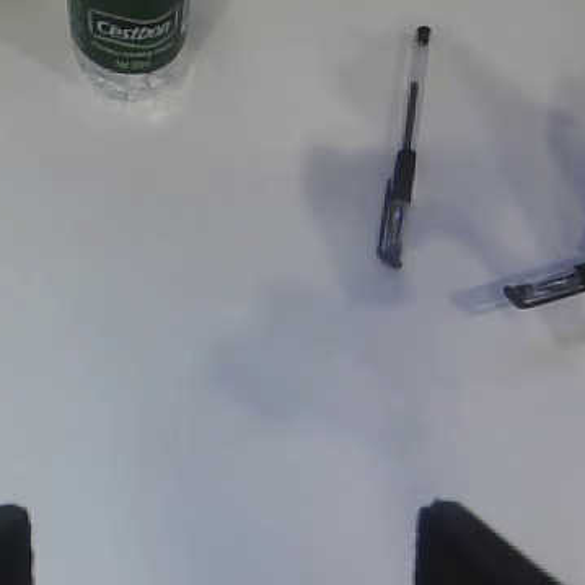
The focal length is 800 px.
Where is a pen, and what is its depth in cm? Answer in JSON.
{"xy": [398, 189], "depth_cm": 41.7}
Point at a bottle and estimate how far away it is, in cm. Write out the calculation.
Pixel: (127, 26)
Edges: (74, 43), (184, 43)
Apparent size = 184 − 74 = 110 px
Actual size ≈ 5.5 cm
Distance from the camera = focal length × actual size / apparent size = 800 × 5.5 / 110 = 40.0 cm
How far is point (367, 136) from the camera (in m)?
0.434
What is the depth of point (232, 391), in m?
0.381
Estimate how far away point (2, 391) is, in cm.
37.1
